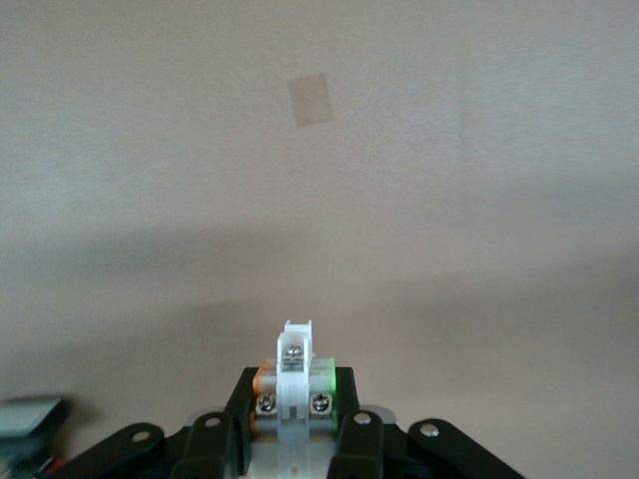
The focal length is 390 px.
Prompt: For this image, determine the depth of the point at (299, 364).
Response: Around 13.7 centimetres

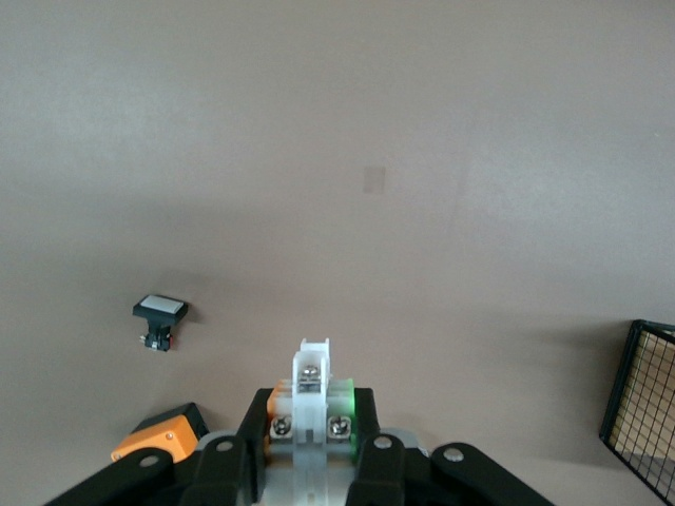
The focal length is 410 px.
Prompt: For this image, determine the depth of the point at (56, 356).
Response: Around 49.5 centimetres

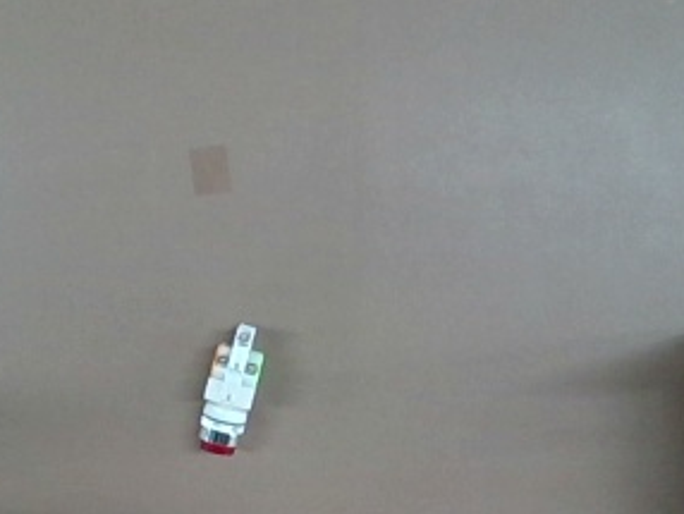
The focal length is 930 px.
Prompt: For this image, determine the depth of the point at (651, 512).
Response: Around 62.1 centimetres

